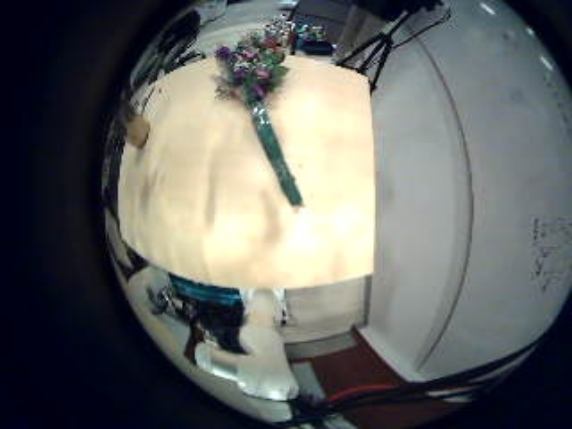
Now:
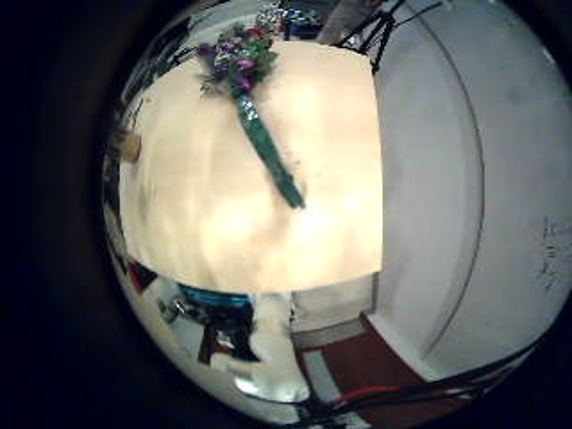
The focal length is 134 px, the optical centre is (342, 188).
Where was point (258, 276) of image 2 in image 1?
[256, 270]
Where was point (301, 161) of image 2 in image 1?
[304, 165]
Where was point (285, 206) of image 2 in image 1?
[285, 204]
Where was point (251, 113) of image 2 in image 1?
[263, 118]
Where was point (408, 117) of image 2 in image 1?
[402, 133]
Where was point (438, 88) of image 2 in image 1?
[430, 107]
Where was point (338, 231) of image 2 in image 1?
[334, 232]
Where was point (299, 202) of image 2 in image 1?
[299, 201]
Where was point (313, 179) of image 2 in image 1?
[314, 182]
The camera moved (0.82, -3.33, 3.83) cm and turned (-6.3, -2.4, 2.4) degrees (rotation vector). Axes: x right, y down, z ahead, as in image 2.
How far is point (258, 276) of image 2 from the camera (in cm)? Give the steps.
In image 1: (256, 270)
Lens distortion: too large to triangulate
Depth by eye ≈ 28.4 cm
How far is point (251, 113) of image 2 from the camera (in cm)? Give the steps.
In image 1: (263, 118)
Lens distortion: too large to triangulate
Depth by eye ≈ 22.9 cm
